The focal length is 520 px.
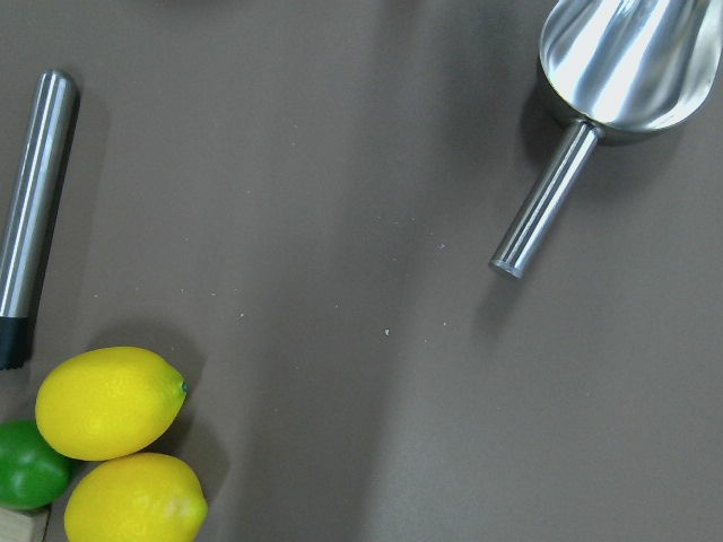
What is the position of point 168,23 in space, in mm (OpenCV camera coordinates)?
(-137, -174, 368)

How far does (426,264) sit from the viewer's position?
33.7cm

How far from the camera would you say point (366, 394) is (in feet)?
1.11

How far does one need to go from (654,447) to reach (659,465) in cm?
1.1

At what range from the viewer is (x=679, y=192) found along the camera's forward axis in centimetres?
31.8

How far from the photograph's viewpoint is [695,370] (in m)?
0.31

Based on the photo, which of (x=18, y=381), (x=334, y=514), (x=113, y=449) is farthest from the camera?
(x=18, y=381)

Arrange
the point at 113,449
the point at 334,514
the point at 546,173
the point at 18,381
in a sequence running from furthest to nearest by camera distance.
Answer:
the point at 18,381 → the point at 334,514 → the point at 113,449 → the point at 546,173

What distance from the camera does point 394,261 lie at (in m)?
0.34

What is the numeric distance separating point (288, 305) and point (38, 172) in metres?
0.19

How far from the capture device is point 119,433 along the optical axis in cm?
30.4

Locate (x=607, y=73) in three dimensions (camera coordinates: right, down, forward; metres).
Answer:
(0.142, -0.114, 0.303)

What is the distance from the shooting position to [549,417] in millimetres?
323

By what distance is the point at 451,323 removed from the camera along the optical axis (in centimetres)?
33.3

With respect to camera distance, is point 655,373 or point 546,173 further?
point 655,373

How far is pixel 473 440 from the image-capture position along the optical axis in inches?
12.90

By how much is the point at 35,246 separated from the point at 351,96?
0.24 meters

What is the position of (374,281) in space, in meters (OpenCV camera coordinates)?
(0.008, 0.008, 0.341)

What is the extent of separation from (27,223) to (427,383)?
0.949ft

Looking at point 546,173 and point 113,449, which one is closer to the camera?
point 546,173

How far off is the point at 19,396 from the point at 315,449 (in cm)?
21.6

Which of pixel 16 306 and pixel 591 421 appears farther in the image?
pixel 16 306

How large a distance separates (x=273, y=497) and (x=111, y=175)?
248mm
